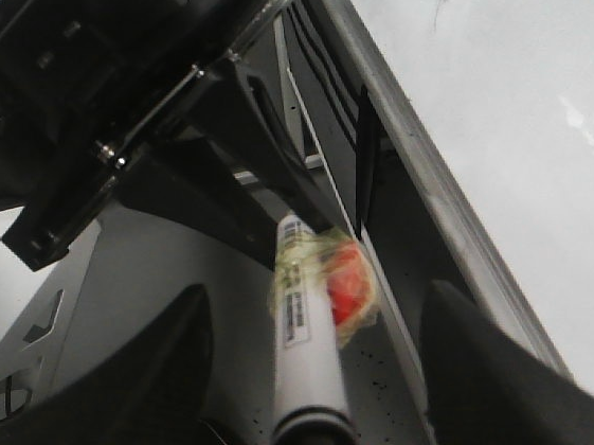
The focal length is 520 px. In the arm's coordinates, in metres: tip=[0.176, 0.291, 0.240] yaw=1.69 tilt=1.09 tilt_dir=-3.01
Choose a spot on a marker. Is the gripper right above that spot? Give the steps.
Marker: pixel (307, 350)
Where the gripper would land: (325, 321)
Gap right in the picture ≈ -0.003 m
Gap up in the picture ≈ -0.009 m
Picture right, in the arm's axes = (cos(yaw), sin(yaw)) = (cos(1.69), sin(1.69)) = (-0.119, 0.993)
Picture up, in the arm's axes = (-sin(yaw), cos(yaw)) = (-0.993, -0.119)
Move = gap right × picture right + gap up × picture up = -0.003 × (-0.119, 0.993) + (-0.009) × (-0.993, -0.119) = (0.009, -0.002) m
Target = tip + move = (0.176, 0.291) + (0.009, -0.002) = (0.185, 0.289) m
Length of the move = √(0.009² + (-0.002)²) = 0.009 m
Lined up (within 0.02 m)? 0.009 < 0.02, so yes
